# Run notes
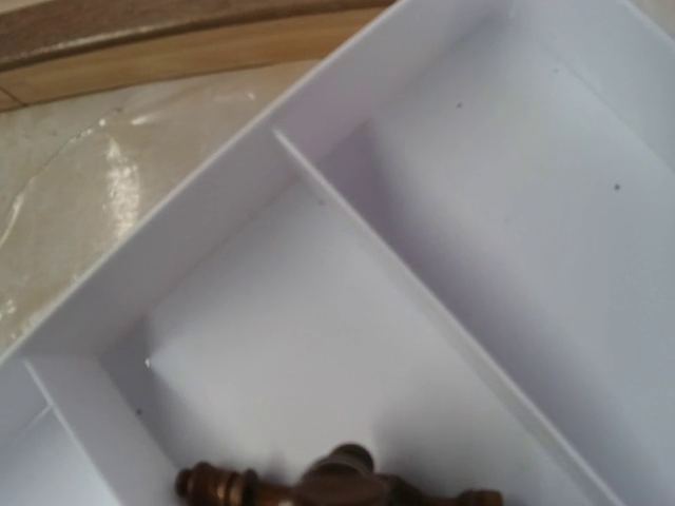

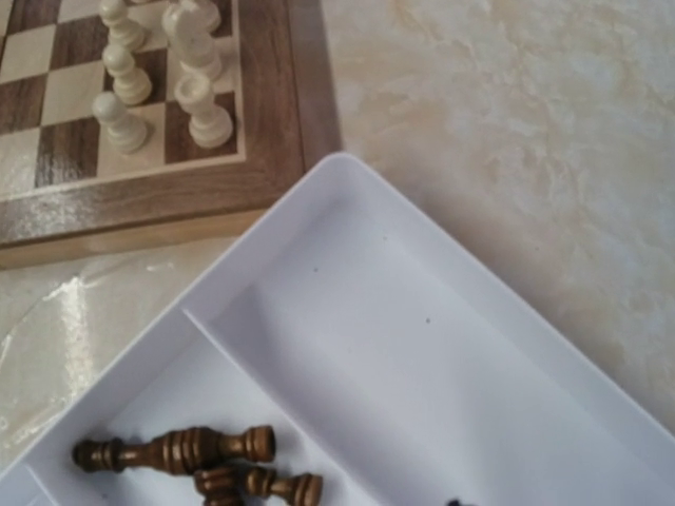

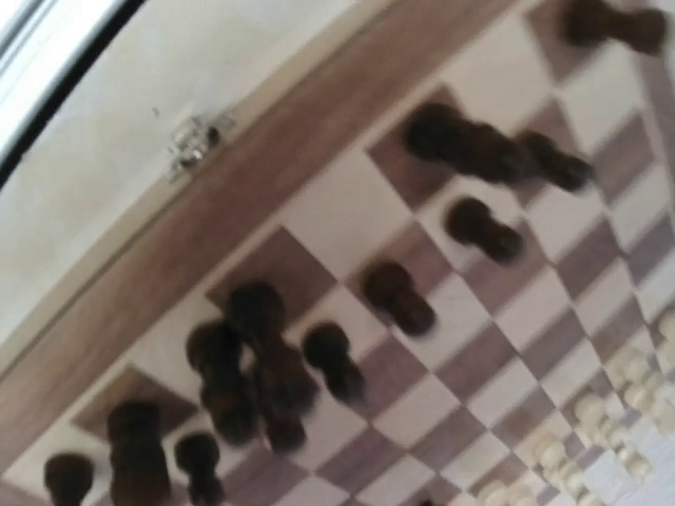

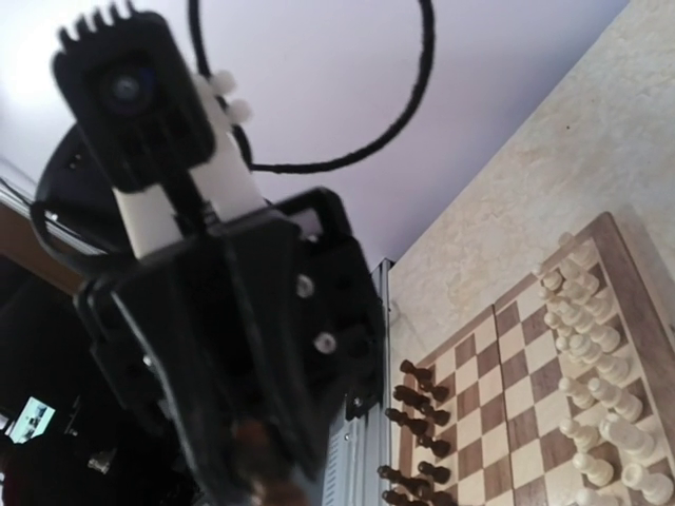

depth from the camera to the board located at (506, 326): 47.9 centimeters.
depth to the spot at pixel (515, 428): 39.5 centimeters.
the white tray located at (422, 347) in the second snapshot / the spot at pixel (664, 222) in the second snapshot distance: 12.3 centimeters.
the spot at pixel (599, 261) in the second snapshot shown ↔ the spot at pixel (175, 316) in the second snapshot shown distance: 17.0 centimeters.
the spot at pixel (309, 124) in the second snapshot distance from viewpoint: 23.8 centimeters.
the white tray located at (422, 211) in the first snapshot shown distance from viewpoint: 14.1 centimeters.
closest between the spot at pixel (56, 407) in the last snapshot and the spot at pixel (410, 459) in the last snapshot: The spot at pixel (410, 459) in the last snapshot.
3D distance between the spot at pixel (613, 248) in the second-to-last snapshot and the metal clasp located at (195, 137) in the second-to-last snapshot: 16.7 centimeters.
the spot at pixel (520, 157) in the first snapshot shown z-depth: 14.0 centimeters.
